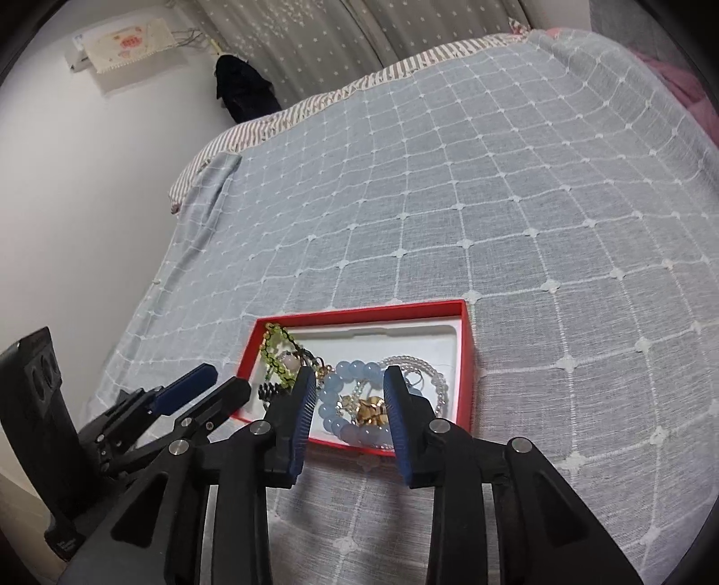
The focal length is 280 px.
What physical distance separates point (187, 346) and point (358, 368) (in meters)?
0.369

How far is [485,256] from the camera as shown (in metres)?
0.242

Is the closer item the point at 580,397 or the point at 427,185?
the point at 580,397

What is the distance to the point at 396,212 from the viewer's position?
355 millimetres

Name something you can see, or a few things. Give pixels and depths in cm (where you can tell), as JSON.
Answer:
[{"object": "blue-grey bedspread", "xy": [450, 203], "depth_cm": 31.8}, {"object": "green bead bracelet", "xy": [271, 348]}, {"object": "red box", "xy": [465, 365], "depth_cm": 14.3}, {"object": "pale blue bead bracelet", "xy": [344, 396]}, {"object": "clear bead strand", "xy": [423, 367]}]

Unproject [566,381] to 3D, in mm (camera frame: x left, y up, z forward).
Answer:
(-147, -53, 140)

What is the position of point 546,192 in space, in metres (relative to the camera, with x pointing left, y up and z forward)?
(-0.231, 0.131, 0.248)

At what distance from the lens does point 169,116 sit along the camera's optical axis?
1.476 meters

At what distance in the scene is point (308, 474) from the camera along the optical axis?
189 mm

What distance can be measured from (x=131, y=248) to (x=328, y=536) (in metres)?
1.935

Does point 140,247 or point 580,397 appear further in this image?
point 140,247

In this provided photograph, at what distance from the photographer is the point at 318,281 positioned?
338 millimetres

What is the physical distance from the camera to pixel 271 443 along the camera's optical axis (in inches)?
2.89

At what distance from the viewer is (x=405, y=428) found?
0.268 feet

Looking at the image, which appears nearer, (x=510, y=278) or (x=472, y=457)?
(x=472, y=457)

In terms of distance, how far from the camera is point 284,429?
0.261 feet

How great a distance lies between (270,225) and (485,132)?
468 millimetres

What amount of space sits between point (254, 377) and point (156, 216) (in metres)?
1.929
